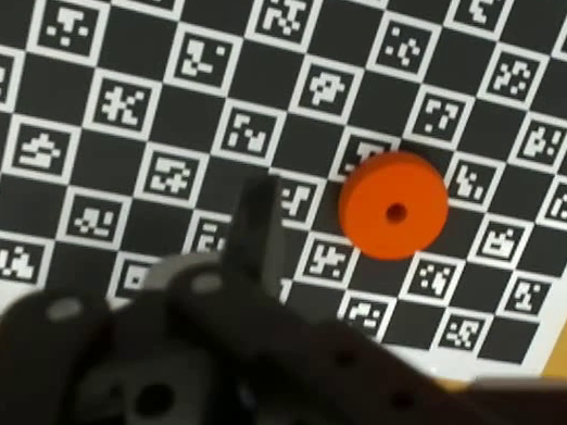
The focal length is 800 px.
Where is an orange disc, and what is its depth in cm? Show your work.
Position in the image: (394, 188)
Endpoints: (339, 205), (446, 205)
Span in pixels = 446 - 339 = 107 px
Actual span ≈ 3.6 cm
Depth = focal length × actual span / span in pixels = 800 × 3.6 / 107 = 26.9 cm
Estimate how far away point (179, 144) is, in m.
0.251
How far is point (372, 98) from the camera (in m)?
0.258
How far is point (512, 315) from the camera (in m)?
0.301
